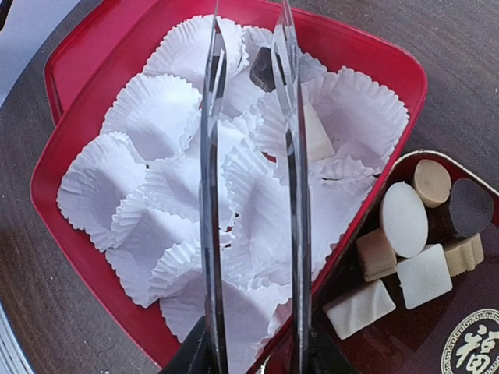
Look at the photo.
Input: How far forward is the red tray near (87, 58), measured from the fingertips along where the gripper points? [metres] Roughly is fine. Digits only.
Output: 0.22
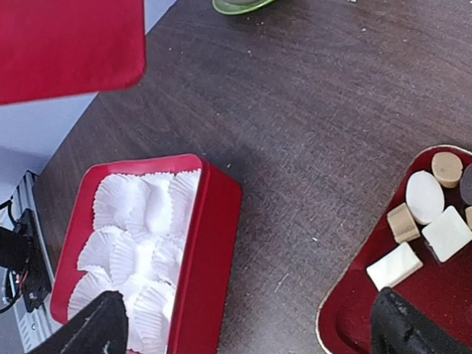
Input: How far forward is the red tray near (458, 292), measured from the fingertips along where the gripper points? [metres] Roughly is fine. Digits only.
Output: 0.05
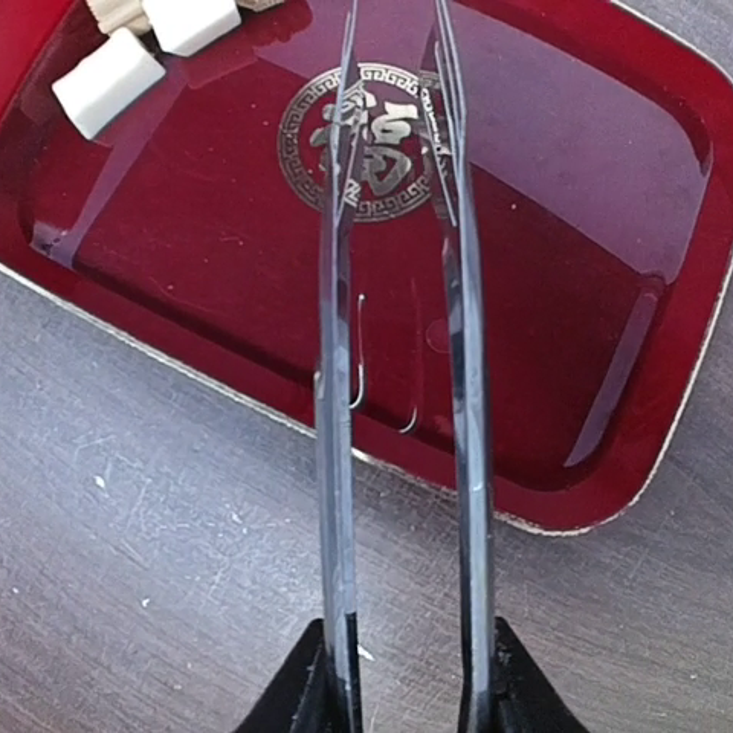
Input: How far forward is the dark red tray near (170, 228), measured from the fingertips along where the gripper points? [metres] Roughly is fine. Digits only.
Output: 0.09
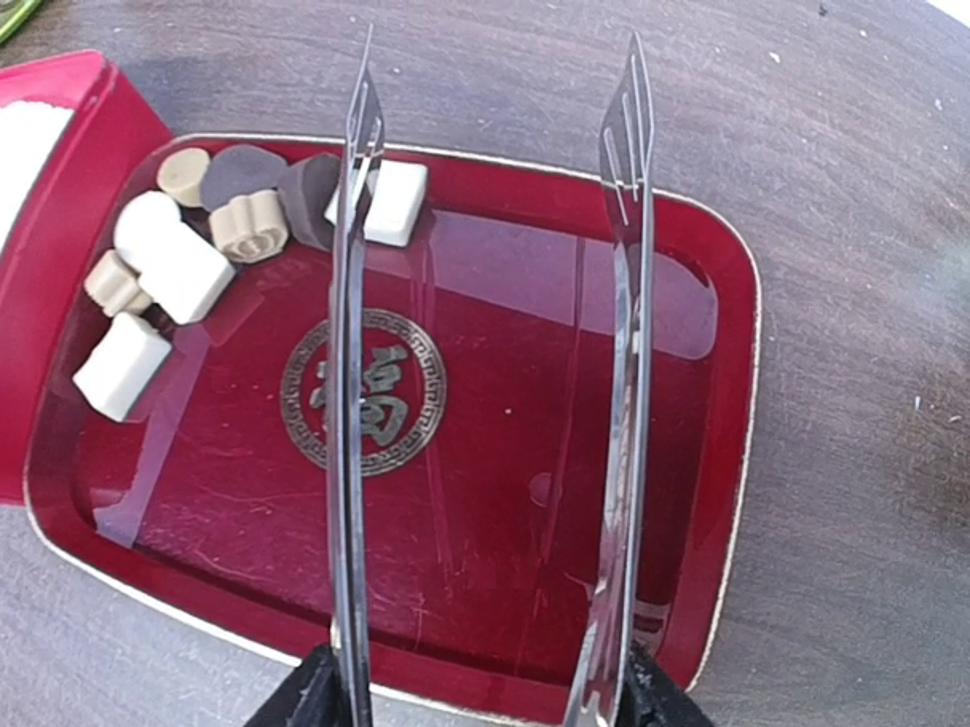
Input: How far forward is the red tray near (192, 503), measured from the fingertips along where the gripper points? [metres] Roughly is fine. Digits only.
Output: 0.07
